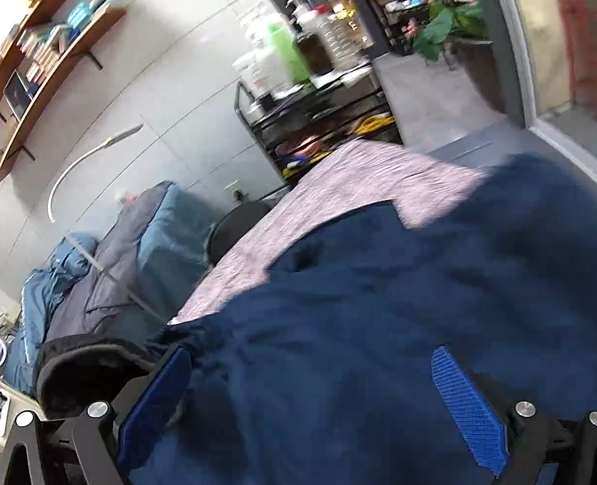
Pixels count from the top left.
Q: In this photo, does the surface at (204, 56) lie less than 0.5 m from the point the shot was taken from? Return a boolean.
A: False
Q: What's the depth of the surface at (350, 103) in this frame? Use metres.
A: Approximately 0.742 m
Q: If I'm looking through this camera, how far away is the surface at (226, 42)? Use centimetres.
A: Approximately 107.0 cm
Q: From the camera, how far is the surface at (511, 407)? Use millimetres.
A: Approximately 60 mm
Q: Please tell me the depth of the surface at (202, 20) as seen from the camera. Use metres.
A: Approximately 0.983 m
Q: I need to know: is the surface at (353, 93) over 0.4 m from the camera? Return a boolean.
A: True
